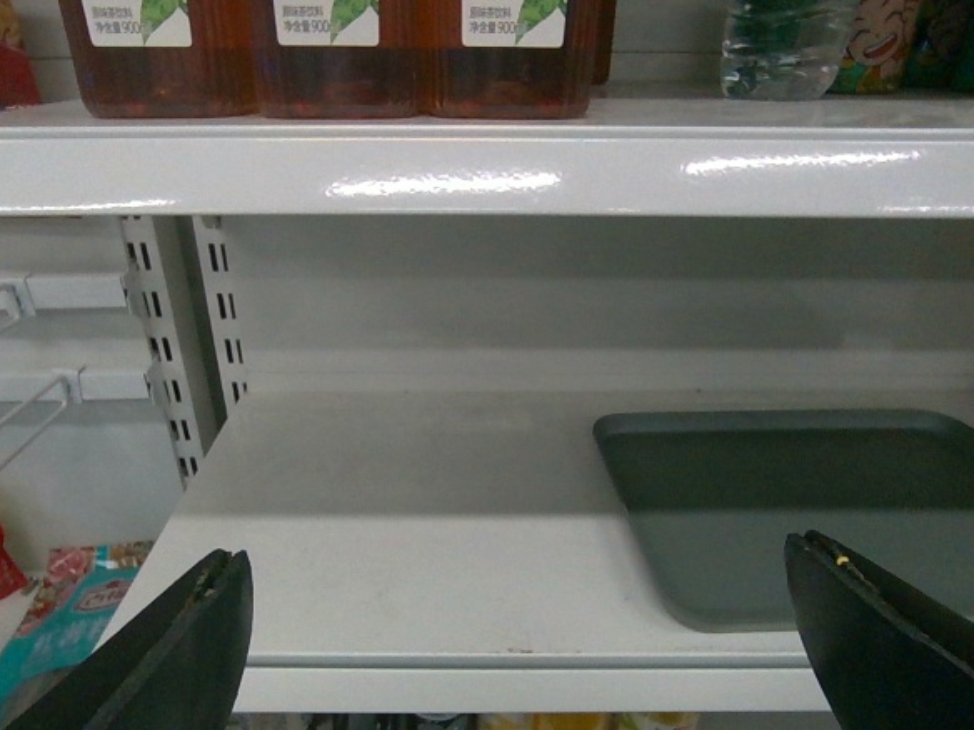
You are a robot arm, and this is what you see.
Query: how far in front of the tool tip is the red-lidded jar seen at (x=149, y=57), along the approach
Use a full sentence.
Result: The remaining forward travel before the fingers are even with the red-lidded jar seen at (x=149, y=57) is 24.0 cm.
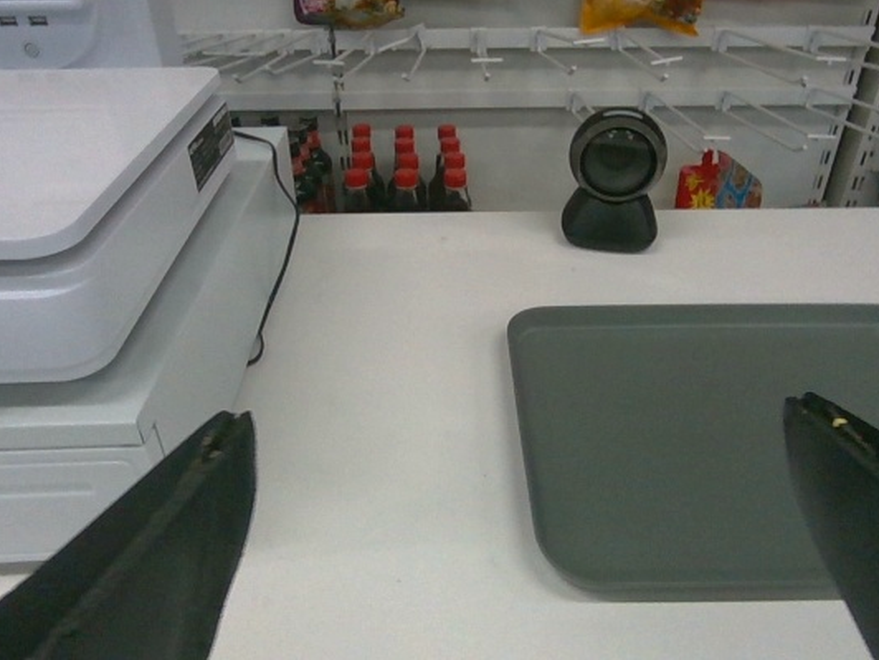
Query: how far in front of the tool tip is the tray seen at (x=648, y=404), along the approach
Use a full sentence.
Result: The remaining forward travel before the fingers are even with the tray seen at (x=648, y=404) is 28.1 cm.
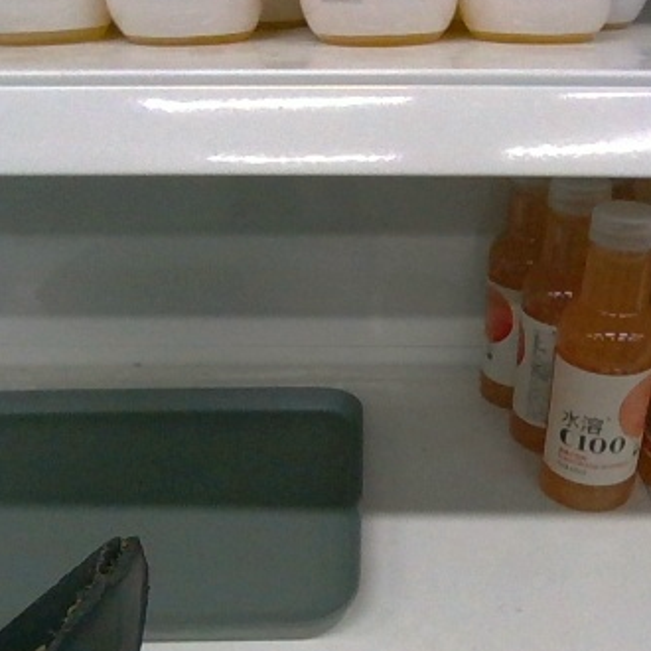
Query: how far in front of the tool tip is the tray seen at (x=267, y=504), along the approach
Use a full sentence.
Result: The remaining forward travel before the fingers are even with the tray seen at (x=267, y=504) is 33.1 cm.
